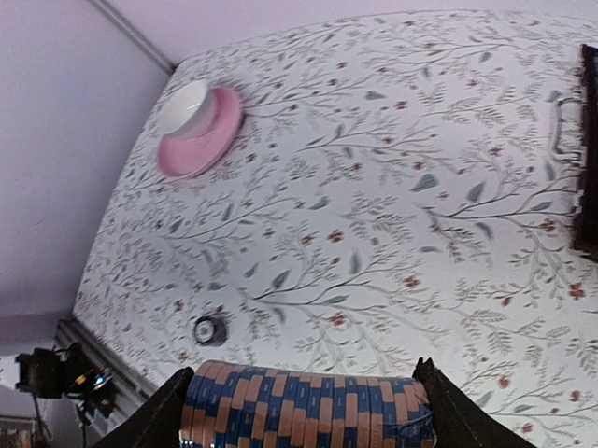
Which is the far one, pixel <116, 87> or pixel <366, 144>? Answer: Pixel <116, 87>.
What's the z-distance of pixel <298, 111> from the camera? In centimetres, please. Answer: 47.3 cm.
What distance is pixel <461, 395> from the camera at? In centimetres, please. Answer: 6.8 cm.
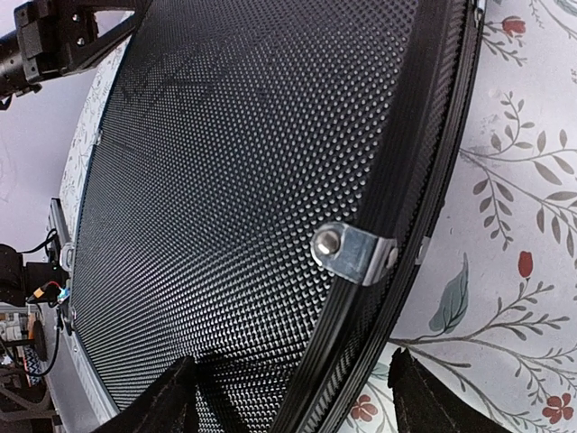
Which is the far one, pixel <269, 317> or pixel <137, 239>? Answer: Pixel <137, 239>.
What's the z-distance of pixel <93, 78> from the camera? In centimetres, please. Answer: 47.5 cm.
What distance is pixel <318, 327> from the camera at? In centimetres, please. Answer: 7.4 cm.
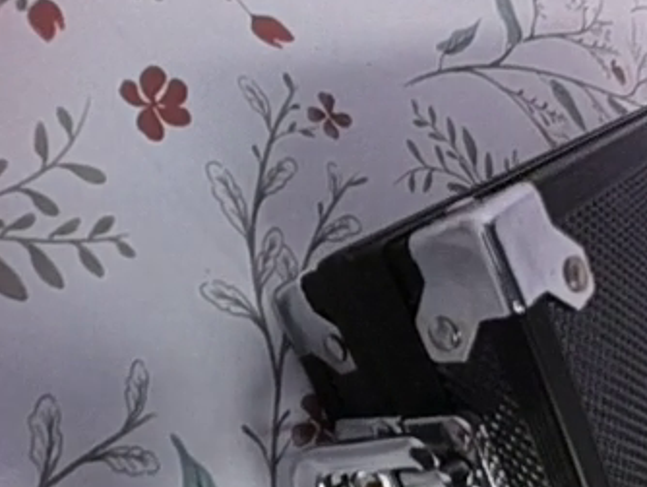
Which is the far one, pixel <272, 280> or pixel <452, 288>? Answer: Pixel <272, 280>.
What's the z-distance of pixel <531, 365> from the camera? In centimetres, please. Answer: 9.3 cm.
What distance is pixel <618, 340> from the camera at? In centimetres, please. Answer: 10.6 cm.
